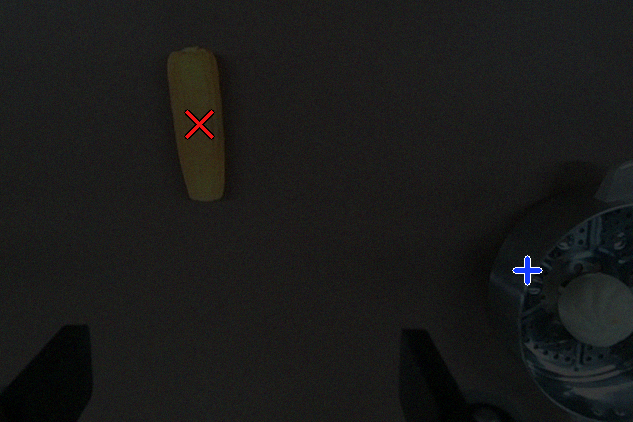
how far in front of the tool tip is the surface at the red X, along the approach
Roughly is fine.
360 millimeters
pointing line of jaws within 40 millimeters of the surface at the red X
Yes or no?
no
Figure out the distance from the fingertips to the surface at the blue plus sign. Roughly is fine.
439 millimeters
